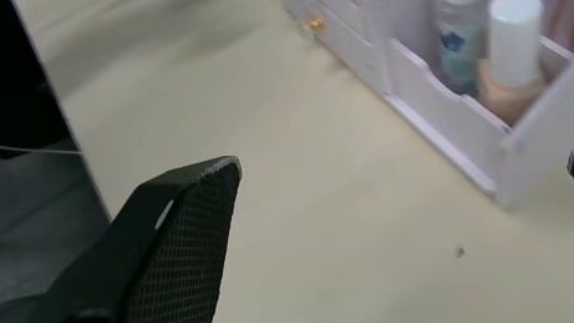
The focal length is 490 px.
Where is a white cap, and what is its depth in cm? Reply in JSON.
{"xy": [516, 10], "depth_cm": 22.1}
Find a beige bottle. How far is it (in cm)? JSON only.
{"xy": [511, 76], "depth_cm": 24.3}
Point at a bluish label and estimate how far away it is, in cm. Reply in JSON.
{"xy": [461, 44], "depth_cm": 28.2}
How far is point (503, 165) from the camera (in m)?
0.255
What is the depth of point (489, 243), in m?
0.279
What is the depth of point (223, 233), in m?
0.091
